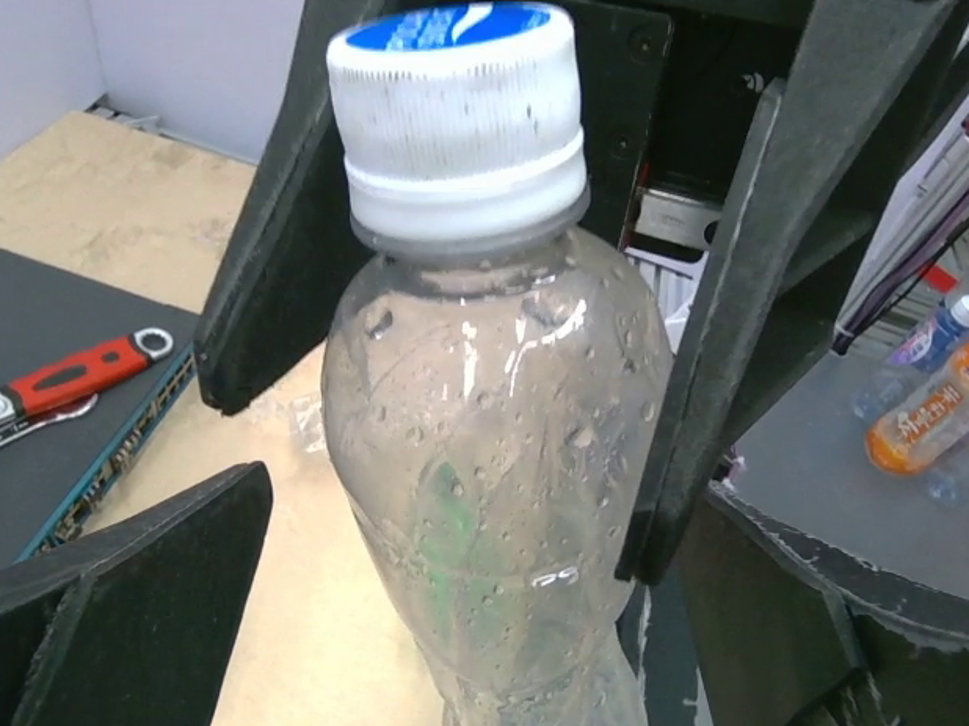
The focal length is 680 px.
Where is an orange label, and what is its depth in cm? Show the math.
Position in the image: (918, 421)
Edges: (897, 434), (961, 392)
Apparent size = √((961 - 897)² + (434 - 392)²) = 77 px
Physical size ≈ 7.9 cm
Depth = focal length · physical size / apparent size = 680 · 7.9 / 77 = 69.8 cm
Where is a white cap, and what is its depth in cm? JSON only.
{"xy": [450, 76], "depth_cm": 7.2}
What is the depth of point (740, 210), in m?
0.079
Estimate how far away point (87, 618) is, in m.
0.082
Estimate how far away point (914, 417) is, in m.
0.713
